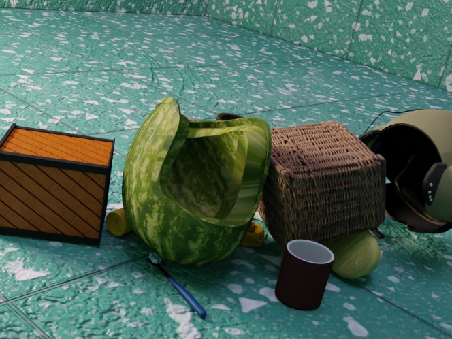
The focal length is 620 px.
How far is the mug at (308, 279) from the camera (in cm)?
96.2
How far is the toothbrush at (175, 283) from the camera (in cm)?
92.9
